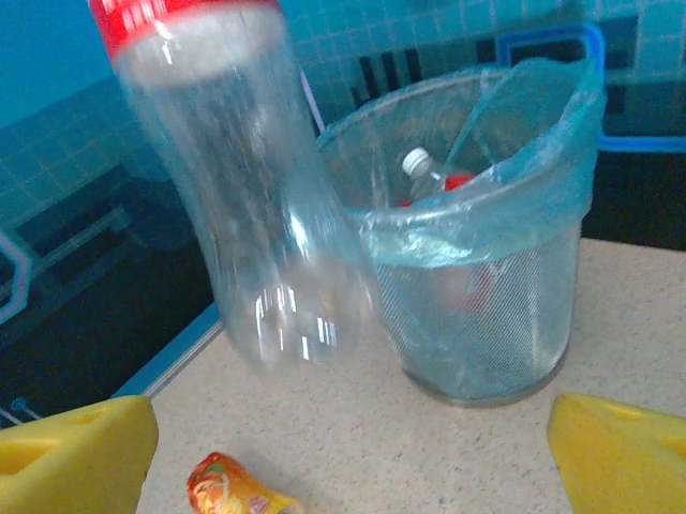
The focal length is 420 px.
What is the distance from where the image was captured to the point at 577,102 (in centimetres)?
29.3

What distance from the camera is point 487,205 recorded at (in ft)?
0.908

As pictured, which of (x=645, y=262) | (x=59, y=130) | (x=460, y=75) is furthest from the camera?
(x=59, y=130)

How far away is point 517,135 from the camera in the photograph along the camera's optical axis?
0.436 metres

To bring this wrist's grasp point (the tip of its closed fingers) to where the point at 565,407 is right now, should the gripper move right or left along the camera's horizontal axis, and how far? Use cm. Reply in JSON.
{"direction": "right", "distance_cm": 4.5}

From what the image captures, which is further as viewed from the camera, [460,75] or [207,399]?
[207,399]

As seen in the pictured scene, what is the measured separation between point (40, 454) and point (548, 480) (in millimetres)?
436

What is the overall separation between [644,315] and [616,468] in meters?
0.510

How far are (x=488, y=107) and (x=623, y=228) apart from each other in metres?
0.287

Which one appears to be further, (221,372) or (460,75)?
(221,372)

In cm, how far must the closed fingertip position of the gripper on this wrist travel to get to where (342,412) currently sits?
45.3

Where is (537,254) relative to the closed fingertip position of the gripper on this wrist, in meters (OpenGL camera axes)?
(0.147, 0.040, -0.229)

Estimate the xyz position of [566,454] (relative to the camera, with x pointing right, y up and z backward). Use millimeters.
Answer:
(47, -41, -88)

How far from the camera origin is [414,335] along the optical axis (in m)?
0.405

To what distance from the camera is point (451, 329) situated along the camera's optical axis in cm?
37.4

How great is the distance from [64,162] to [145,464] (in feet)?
2.123

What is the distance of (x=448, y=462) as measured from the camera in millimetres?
432

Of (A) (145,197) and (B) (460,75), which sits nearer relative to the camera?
(B) (460,75)

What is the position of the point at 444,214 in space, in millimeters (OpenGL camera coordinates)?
(66, 31, -279)

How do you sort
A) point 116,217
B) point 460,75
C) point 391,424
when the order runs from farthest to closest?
point 116,217 > point 391,424 > point 460,75

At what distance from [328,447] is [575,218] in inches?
14.25

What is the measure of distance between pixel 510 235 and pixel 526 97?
18.9cm

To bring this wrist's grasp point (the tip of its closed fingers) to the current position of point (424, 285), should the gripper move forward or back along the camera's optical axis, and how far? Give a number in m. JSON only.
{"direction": "forward", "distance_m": 0.245}

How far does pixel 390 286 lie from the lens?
363mm

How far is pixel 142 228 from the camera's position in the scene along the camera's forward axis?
2.277 ft

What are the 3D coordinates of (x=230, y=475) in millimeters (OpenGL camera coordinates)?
(-119, -225, -437)

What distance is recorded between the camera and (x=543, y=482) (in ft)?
1.273
